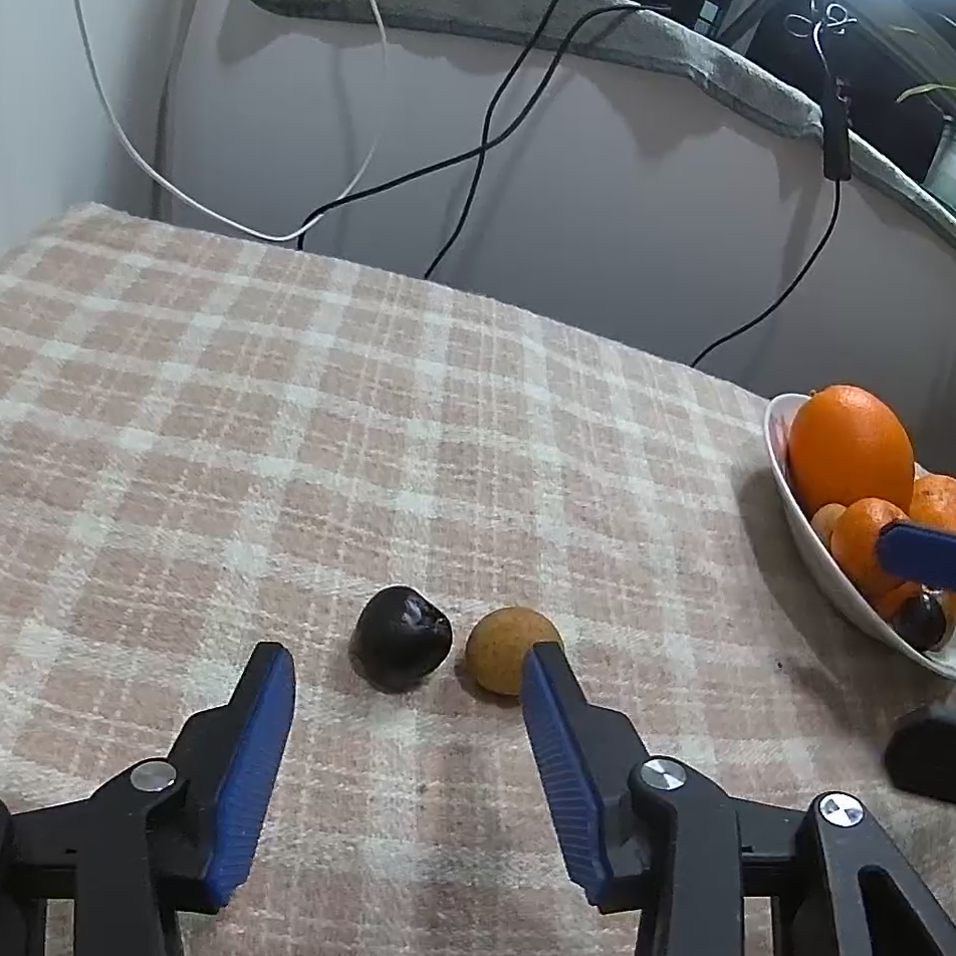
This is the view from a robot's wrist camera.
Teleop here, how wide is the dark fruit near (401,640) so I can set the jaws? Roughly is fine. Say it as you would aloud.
One inch
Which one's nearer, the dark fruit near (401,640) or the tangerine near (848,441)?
The dark fruit
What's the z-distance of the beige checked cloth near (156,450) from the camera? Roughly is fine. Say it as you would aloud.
Eight inches
